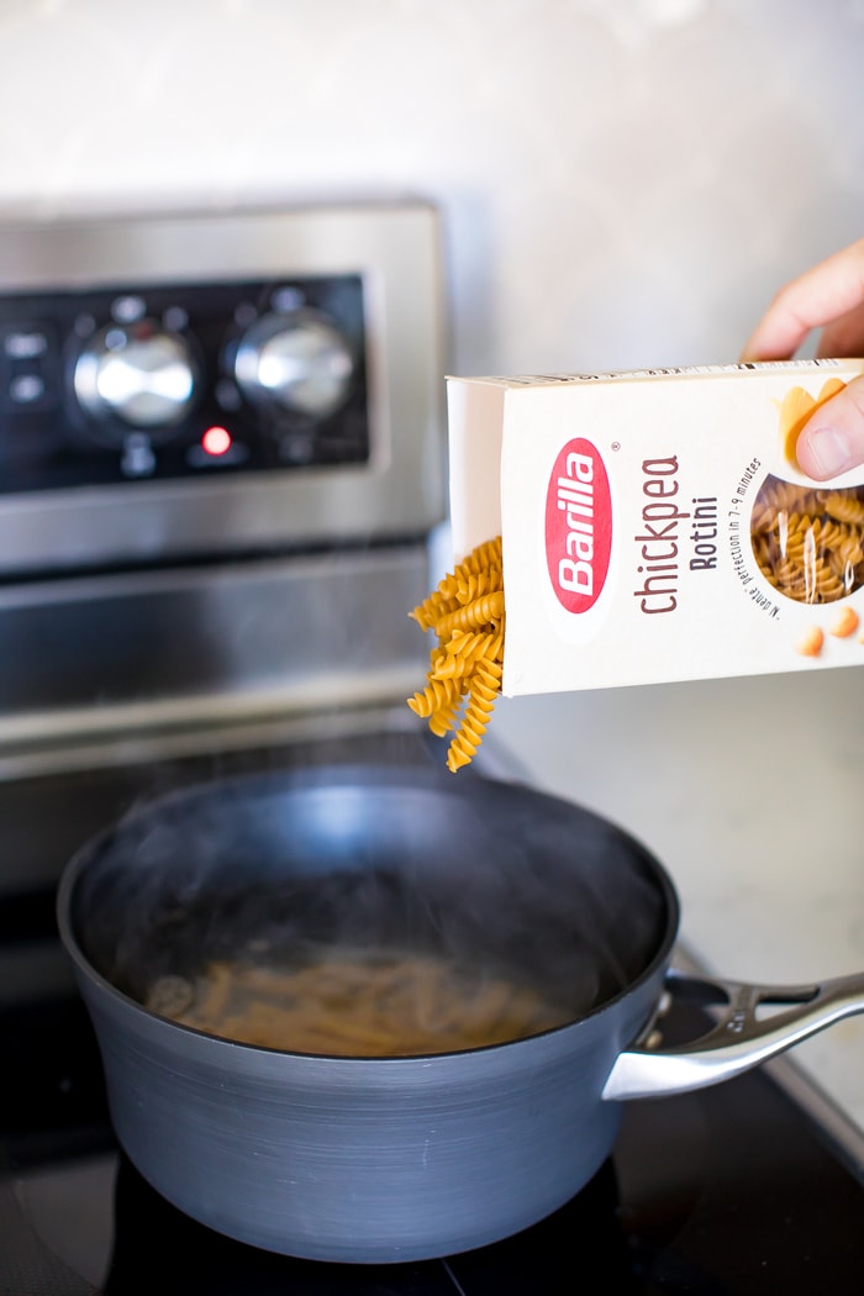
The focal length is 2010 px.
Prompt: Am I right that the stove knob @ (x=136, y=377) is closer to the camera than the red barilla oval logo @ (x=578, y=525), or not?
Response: No.

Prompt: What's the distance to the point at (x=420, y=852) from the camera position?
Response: 79.1cm.

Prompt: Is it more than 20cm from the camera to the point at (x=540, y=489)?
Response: Yes.

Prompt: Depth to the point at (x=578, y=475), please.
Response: 60.4cm.

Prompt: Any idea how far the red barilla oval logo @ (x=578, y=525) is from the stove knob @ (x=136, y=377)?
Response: 31.2cm.

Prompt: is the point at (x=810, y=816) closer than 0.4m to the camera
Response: No.

